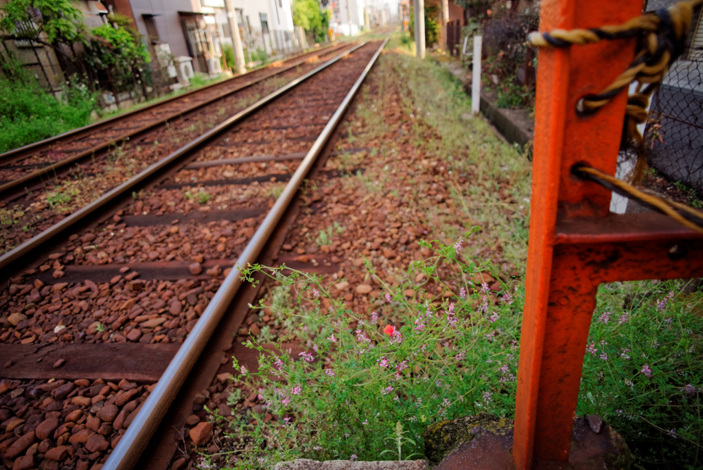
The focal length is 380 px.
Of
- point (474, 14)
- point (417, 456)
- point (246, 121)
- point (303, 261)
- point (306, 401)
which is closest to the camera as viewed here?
point (417, 456)

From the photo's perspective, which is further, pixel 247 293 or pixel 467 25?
pixel 467 25

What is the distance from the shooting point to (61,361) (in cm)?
222

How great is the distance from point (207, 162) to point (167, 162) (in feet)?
1.65

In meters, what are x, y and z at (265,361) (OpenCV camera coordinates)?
(-0.47, 0.68, 2.07)

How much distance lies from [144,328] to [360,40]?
4029cm

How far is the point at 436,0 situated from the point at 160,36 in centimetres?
1415

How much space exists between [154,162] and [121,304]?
3.38m

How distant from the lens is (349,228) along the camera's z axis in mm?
3383

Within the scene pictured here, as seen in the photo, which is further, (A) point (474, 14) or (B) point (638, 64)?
(A) point (474, 14)

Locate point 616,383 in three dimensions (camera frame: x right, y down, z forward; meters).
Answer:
(1.01, 0.56, 1.45)

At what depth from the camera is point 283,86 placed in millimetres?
10945

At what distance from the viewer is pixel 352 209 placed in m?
3.72

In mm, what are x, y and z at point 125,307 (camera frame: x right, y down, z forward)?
(-1562, 502, 2639)

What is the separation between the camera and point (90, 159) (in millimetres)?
5715

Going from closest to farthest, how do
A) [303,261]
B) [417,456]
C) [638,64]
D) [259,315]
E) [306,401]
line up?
[638,64] < [417,456] < [306,401] < [259,315] < [303,261]

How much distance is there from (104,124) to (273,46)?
1103 inches

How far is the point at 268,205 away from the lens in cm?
389

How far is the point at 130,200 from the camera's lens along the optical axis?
4266mm

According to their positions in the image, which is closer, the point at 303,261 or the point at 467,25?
the point at 303,261

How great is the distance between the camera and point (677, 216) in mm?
667

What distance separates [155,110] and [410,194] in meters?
7.91

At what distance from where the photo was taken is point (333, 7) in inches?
2793
